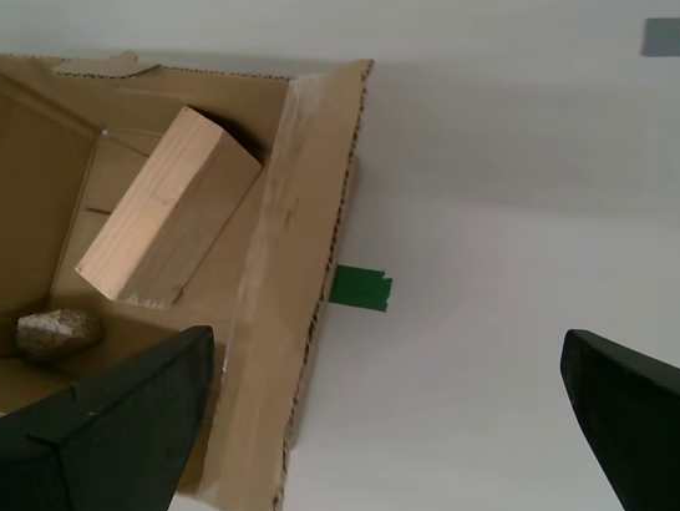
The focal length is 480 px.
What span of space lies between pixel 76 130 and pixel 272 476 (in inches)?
13.74

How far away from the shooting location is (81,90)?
1.071 ft

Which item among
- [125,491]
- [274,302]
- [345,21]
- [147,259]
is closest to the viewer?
[125,491]

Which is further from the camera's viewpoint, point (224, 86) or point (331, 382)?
point (331, 382)

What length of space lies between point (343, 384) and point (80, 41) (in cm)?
39.3

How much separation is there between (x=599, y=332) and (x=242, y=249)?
0.771ft

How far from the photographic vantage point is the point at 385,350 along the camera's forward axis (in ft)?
1.017

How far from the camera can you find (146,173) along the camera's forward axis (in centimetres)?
30.3

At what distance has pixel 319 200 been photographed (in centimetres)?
17.1

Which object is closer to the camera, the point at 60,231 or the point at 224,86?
the point at 224,86

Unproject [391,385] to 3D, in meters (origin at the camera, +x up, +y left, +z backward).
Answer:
(-0.083, -0.032, -0.305)

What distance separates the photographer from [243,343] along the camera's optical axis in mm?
204

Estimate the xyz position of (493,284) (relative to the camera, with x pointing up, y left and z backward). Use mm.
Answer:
(-19, -95, -298)

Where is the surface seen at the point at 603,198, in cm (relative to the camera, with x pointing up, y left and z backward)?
(3.4, -15.9, -28.8)

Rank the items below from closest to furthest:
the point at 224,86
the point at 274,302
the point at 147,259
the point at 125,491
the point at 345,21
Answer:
the point at 125,491 < the point at 274,302 < the point at 224,86 < the point at 147,259 < the point at 345,21

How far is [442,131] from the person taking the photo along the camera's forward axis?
0.327 meters

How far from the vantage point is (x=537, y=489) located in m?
0.270

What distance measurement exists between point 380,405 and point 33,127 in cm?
31.7

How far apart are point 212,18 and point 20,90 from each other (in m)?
0.158

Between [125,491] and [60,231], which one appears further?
[60,231]

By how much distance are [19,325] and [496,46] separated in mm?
387

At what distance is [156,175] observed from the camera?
0.987 ft

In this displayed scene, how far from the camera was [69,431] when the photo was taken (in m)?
0.061
